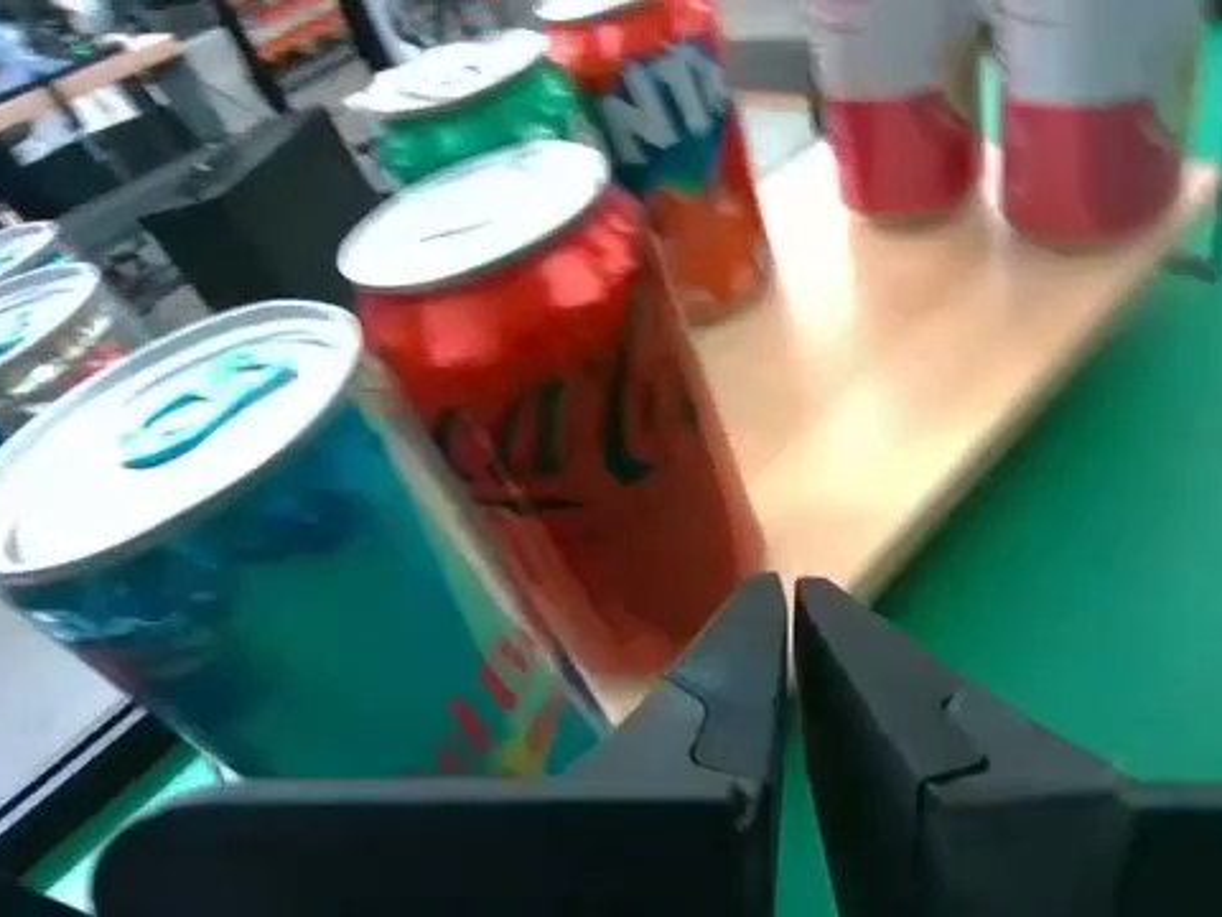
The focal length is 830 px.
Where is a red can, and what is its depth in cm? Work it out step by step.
Position in the image: (894, 49)
Edges: (826, 112), (971, 106)
Size in the image = sqrt((971 - 826)^2 + (112 - 106)^2) = 145 px
Physical size ≈ 5.8 cm
Distance from the camera = focal length * physical size / size in the image = 830 * 5.8 / 145 = 33.2 cm
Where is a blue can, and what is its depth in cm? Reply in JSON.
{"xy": [6, 345], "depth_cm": 14.3}
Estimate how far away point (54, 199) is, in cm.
226.9
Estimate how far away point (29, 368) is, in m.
0.139
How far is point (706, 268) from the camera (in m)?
0.333
